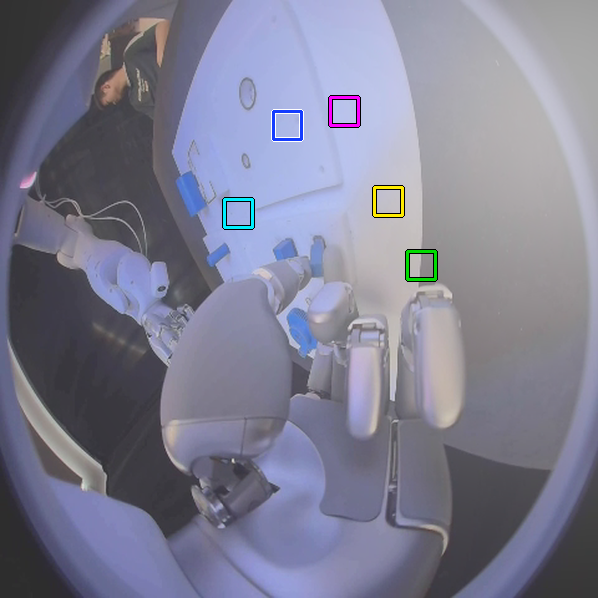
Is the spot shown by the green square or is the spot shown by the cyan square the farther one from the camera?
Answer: the spot shown by the cyan square
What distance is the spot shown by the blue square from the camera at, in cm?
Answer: 10.4 centimetres
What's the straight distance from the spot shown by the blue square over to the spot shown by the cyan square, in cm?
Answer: 13.6 centimetres
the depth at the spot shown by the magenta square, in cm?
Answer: 8.2 centimetres
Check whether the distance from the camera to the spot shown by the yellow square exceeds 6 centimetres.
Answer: yes
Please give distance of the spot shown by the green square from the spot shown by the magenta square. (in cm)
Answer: 10.3 centimetres
